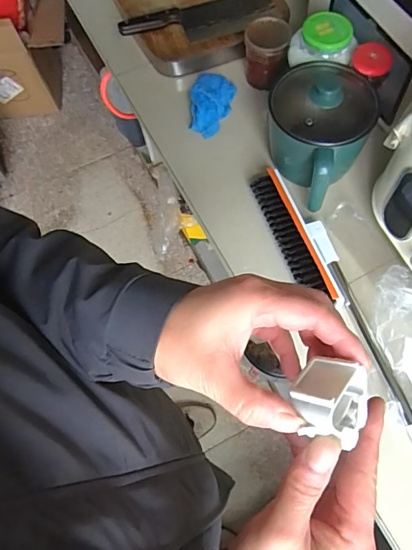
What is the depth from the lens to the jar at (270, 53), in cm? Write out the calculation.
Opposite edges: (272, 16), (253, 87)
Real span across the view: about 13.7 cm
Apparent span = sqrt((272 - 253)^2 + (87 - 16)^2) = 73 px
Focal length: about 440 px
Depth = focal length * real span / apparent span = 440 * 13.7 / 73 = 82.6 cm
